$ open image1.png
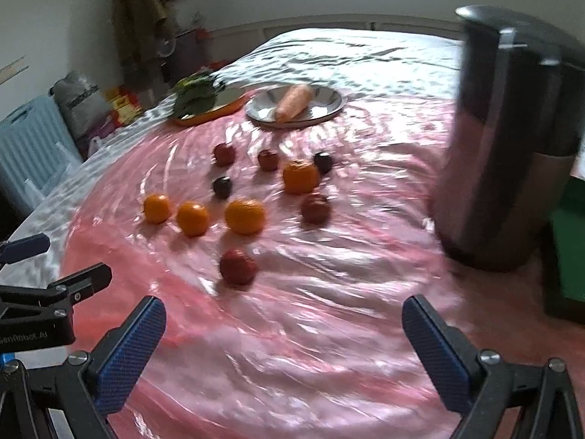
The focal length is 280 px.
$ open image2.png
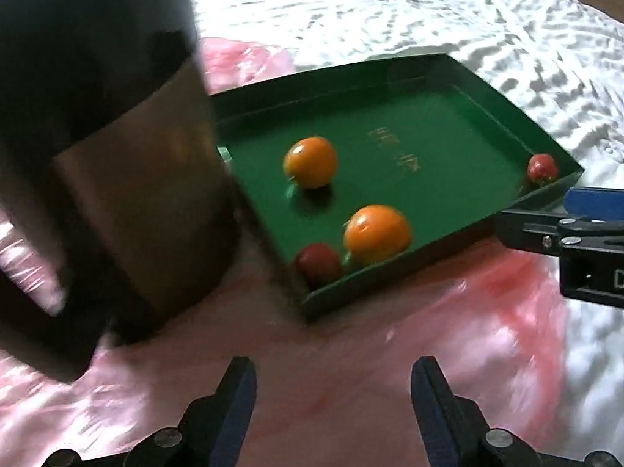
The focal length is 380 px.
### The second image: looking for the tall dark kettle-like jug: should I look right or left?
Left

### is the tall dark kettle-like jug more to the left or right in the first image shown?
Right

